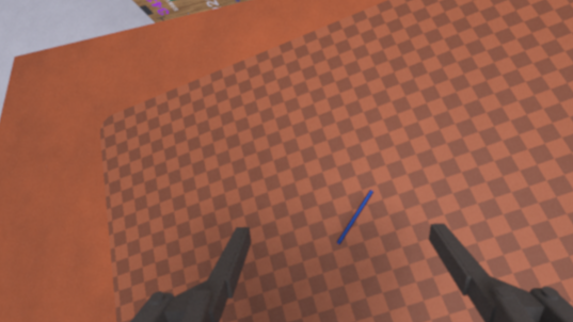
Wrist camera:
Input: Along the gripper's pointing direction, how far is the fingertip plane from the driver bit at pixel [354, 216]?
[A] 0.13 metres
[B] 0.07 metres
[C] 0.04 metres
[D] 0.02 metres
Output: B
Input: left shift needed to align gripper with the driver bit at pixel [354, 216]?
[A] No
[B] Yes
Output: A
